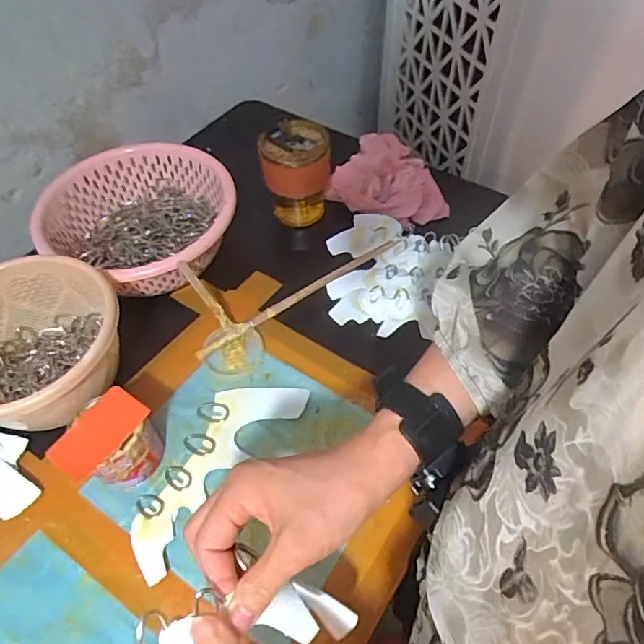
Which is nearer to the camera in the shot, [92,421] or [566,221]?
[566,221]

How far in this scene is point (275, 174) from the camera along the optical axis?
57.9 cm

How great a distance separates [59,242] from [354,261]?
0.343 m

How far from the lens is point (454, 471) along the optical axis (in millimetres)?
325

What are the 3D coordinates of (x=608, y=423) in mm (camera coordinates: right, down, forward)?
(101, 36, 179)

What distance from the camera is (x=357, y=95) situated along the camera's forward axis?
1.074 meters

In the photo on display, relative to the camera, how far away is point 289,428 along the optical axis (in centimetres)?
50.5

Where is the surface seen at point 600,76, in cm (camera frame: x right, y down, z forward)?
(34.9, -30.8, 63.7)

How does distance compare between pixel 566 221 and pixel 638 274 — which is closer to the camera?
pixel 638 274

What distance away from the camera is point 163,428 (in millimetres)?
517

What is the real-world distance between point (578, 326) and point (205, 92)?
0.690 meters

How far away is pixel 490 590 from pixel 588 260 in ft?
0.609

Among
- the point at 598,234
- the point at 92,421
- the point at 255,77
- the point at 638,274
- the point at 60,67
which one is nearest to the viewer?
the point at 638,274

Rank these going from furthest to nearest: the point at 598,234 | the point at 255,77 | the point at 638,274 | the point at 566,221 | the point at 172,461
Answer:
the point at 255,77 → the point at 172,461 → the point at 566,221 → the point at 598,234 → the point at 638,274

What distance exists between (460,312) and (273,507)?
6.32 inches

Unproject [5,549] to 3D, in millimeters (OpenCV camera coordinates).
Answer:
(-280, 201, 449)

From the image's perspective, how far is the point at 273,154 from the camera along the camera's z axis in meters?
0.586

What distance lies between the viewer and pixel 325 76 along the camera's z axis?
38.94 inches

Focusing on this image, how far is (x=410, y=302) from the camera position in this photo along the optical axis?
0.581 m

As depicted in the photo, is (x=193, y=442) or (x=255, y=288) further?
(x=255, y=288)

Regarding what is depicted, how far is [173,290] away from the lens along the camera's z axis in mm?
593

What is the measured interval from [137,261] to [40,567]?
1.043 feet

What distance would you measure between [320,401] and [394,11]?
2.594 ft
